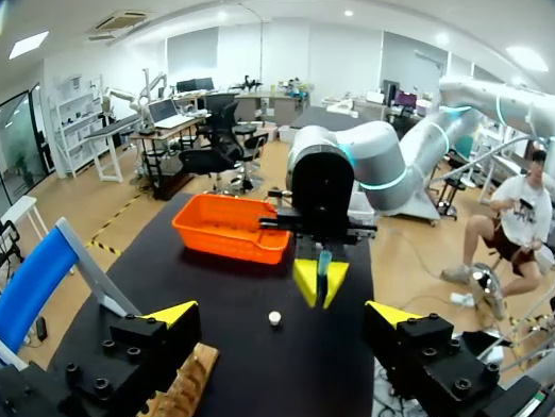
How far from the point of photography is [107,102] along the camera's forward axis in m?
1.904

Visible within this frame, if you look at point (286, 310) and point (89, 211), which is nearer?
point (286, 310)

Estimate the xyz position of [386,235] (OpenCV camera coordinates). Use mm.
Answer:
(954, 228, 1810)

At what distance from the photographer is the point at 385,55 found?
358.1 centimetres

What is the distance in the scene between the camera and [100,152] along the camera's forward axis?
11.215 ft

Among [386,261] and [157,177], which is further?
[157,177]

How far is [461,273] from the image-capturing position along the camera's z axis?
1.299 m

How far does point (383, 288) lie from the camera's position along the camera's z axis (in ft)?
4.454

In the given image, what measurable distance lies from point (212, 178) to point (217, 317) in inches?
92.04

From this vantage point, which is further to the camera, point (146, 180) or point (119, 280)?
point (146, 180)

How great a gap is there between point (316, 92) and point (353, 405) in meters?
5.019

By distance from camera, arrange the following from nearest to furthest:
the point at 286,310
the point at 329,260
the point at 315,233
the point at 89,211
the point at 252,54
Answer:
the point at 329,260
the point at 315,233
the point at 286,310
the point at 89,211
the point at 252,54

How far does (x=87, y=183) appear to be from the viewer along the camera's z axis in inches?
101.99

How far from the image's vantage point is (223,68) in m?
4.475

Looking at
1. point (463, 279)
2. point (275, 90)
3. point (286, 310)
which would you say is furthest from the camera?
point (275, 90)

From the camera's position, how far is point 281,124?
3721mm

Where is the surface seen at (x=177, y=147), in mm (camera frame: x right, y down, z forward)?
(-1283, -798, 2628)

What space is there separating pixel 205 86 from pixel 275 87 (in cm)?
216.9

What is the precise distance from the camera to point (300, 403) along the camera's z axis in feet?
0.902

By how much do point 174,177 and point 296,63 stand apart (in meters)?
3.553

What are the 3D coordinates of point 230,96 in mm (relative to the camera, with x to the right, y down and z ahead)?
(-743, -1776, 3201)

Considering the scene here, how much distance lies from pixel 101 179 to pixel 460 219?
16.001ft

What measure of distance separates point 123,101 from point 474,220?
6.045 meters
